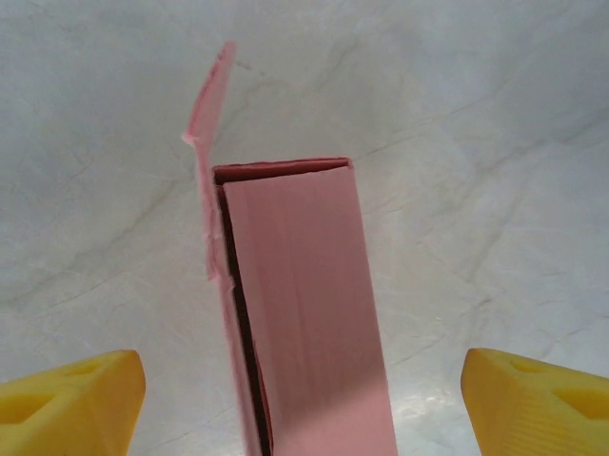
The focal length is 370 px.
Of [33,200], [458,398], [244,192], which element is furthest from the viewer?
[458,398]

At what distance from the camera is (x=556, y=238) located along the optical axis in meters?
0.24

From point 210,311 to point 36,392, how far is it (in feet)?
0.43

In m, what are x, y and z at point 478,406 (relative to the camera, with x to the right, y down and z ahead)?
(0.042, 0.042, 0.087)

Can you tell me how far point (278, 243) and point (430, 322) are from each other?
157mm

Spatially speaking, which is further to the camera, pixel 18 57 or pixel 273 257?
pixel 18 57

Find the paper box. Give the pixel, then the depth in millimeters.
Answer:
(300, 304), 103 millimeters

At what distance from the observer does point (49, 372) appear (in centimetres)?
7.7

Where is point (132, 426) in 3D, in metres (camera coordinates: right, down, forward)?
(-0.039, 0.046, 0.087)

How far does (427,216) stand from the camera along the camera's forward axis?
22.5cm

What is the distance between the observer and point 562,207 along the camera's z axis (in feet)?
0.80

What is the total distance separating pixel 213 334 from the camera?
0.20 meters

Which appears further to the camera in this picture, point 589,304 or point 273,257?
point 589,304

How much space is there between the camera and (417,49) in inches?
8.94

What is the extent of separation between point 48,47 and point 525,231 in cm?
29.3

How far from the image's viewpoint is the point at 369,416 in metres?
0.11

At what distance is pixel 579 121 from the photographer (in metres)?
0.25

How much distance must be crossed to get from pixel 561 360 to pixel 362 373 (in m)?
0.20
